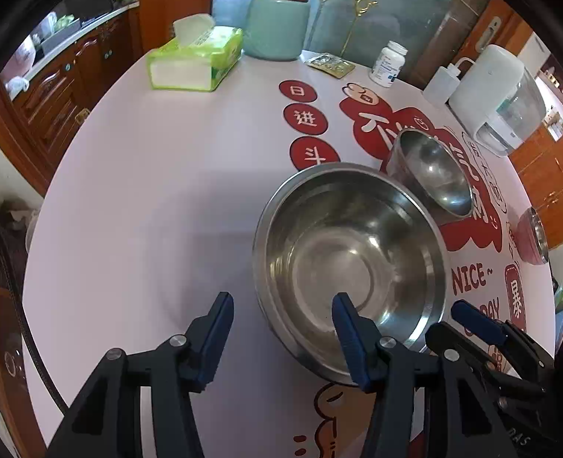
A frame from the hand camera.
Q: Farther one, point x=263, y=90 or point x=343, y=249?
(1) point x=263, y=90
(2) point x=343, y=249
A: 1
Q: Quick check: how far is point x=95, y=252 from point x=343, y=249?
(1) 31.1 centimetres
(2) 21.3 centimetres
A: 2
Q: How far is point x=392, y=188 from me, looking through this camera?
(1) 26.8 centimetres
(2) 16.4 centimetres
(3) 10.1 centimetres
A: 2
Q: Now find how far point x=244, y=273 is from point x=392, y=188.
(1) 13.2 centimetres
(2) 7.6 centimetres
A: 1
